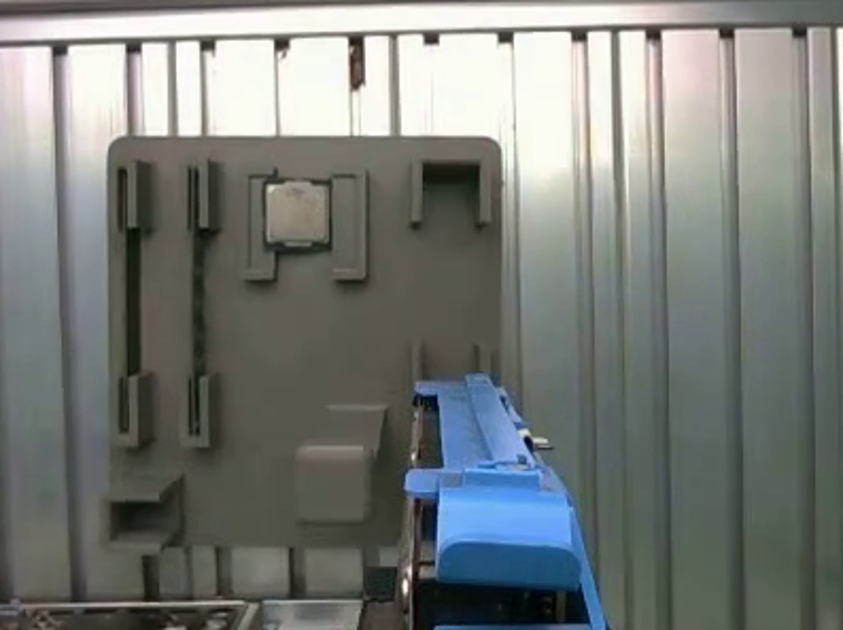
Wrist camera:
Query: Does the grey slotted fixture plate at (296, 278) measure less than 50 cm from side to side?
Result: Yes.
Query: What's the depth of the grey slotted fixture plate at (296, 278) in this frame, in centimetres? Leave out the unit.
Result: 44.4
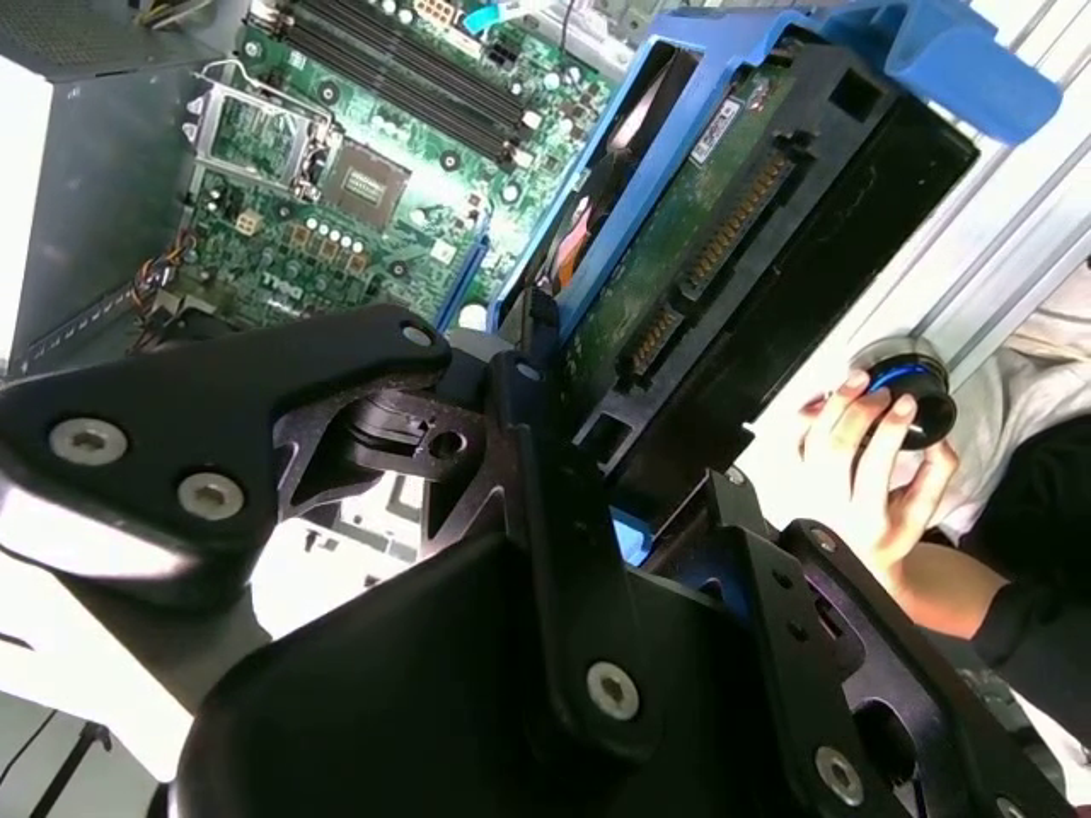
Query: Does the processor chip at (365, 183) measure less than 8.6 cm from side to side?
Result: Yes.
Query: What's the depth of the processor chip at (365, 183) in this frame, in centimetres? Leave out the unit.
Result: 39.6
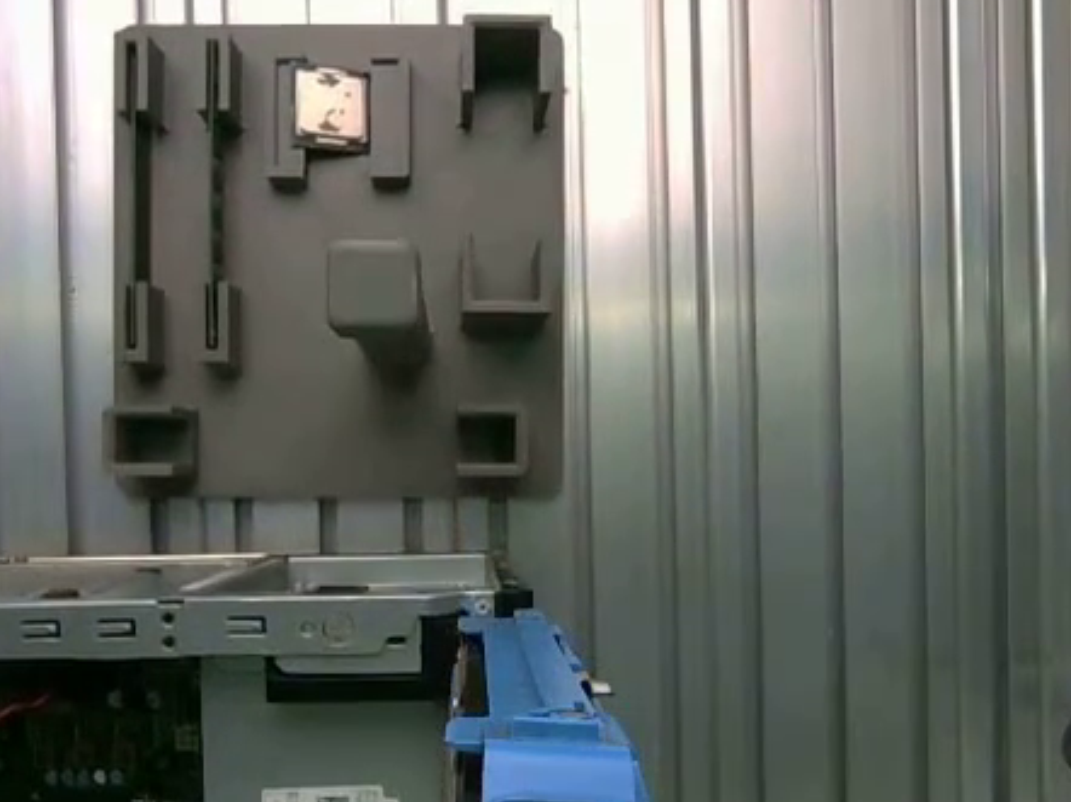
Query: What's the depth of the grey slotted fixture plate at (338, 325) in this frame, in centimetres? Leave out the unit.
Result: 30.6
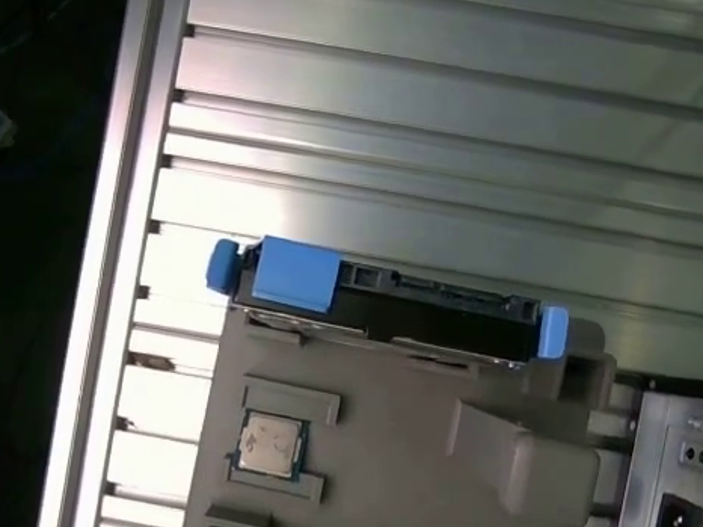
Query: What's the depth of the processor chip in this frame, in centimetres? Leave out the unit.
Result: 33.9
